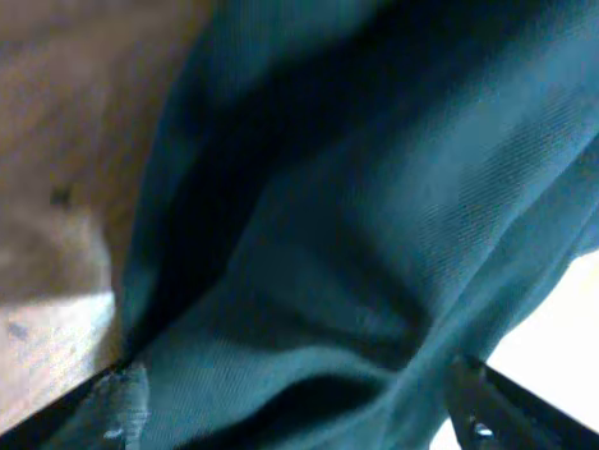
**Question:** Find the gripper displacement, left-right and up-down in the camera view, that aligns it with the fabric at pixel <413, 147>. Report lengths in millimeters. Just the number. Count right and up as positive.
**Answer:** (27, 48)

**Question:** Is the fabric at pixel <413, 147> beyond where the jaws end up after a 40mm advance along their pointing direction?
**Answer:** no

